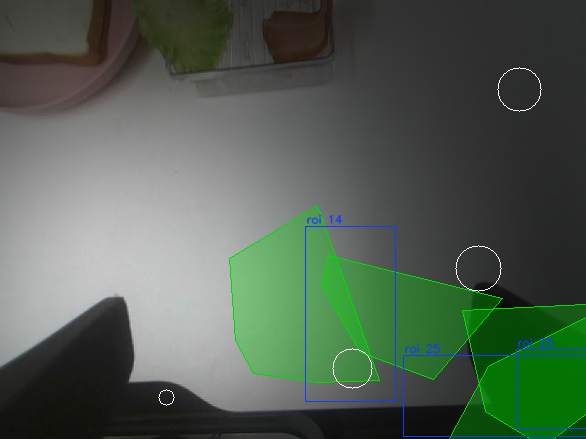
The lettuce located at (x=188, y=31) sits 40.4 cm from the camera.
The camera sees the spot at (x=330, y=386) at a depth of 38.5 cm.
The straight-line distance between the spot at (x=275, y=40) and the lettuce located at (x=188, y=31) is 6.4 cm.
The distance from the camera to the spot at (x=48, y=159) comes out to 44.1 cm.
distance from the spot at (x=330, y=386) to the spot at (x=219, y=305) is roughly 9.8 cm
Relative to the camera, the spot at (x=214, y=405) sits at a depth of 39.5 cm.
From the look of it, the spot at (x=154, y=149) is 43.0 cm from the camera.
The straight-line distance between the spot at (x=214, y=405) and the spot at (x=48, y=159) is 23.2 cm.
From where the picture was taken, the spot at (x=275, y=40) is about 39.8 cm away.
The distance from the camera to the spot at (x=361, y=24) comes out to 42.2 cm.
